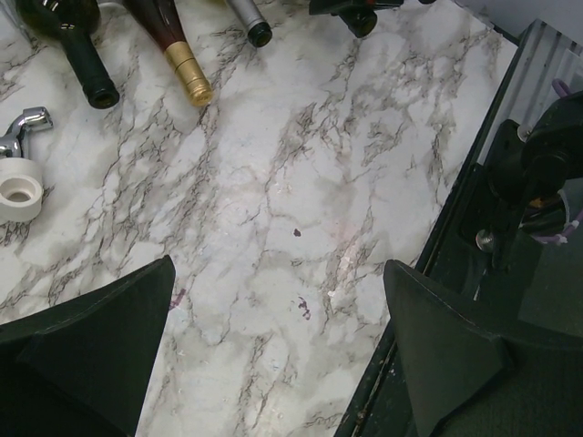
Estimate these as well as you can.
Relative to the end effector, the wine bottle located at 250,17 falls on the left.
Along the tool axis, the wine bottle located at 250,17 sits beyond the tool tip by 35.0 centimeters.
